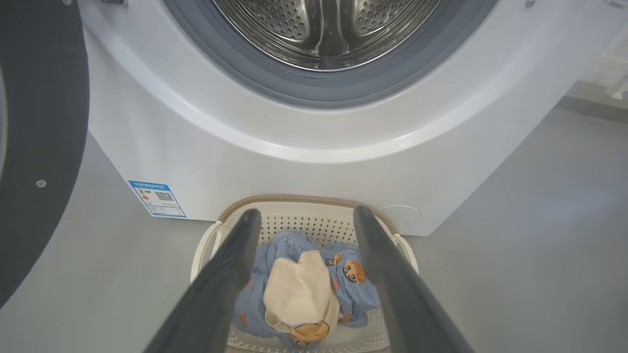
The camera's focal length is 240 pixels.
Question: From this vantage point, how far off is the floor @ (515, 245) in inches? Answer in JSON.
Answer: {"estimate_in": 21.9}

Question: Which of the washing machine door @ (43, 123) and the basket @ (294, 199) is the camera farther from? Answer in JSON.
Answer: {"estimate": "basket"}

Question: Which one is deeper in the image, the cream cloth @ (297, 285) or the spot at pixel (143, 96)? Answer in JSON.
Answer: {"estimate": "cream cloth @ (297, 285)"}

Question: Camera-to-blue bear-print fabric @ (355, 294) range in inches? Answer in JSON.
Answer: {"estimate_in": 14.7}

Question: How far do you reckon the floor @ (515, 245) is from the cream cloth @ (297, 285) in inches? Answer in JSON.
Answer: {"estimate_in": 21.7}

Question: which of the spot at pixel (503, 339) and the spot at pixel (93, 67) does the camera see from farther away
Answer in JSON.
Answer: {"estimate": "spot at pixel (503, 339)"}

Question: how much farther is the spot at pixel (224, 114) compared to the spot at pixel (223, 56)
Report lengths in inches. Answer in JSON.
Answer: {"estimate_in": 2.0}

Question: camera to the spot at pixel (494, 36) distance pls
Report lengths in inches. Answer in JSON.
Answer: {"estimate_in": 9.1}

